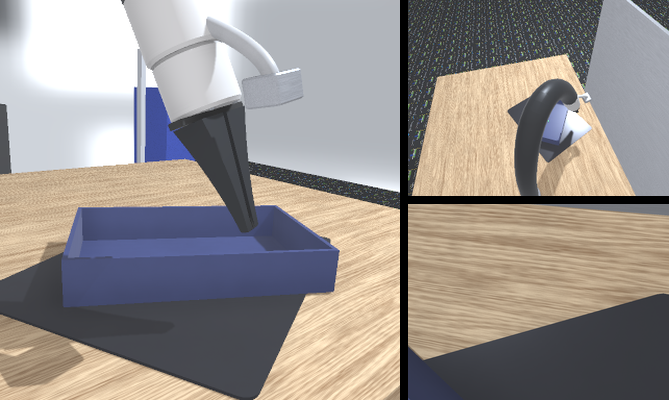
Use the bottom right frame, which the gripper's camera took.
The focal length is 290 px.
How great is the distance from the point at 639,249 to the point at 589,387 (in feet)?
0.35

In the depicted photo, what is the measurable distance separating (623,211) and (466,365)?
611mm

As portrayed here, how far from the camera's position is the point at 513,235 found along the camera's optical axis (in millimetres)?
230

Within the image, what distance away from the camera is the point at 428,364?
0.727 feet

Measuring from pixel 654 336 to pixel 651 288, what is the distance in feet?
0.11

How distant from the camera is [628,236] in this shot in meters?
0.21

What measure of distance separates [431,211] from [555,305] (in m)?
0.14

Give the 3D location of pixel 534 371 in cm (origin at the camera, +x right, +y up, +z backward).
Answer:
(-0.3, -5.0, -20.8)

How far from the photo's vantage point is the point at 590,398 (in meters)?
0.20

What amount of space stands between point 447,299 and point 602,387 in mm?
137

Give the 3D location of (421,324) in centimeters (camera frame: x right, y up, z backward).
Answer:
(-9.5, -1.8, -23.1)

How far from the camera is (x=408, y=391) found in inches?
6.76

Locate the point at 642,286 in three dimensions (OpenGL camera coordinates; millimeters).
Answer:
(75, 11, -208)

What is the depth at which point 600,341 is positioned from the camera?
20.4 centimetres

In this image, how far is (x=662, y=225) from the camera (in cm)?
21.3

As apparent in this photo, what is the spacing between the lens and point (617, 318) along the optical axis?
0.672ft

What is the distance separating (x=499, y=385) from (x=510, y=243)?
0.11 meters

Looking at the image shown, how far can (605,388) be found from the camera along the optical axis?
199 millimetres
